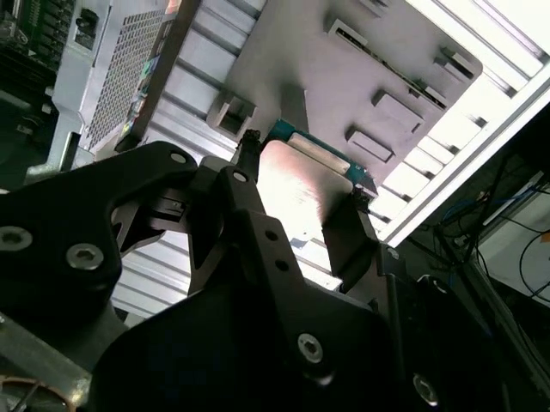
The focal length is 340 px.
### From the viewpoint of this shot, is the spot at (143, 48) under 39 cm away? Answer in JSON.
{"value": true}

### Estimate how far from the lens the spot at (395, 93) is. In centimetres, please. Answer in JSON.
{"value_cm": 35.7}

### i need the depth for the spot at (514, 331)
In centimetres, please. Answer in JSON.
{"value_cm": 108.9}

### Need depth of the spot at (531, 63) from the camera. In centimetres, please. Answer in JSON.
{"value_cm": 34.2}

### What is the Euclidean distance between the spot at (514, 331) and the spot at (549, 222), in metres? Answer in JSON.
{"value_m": 0.485}

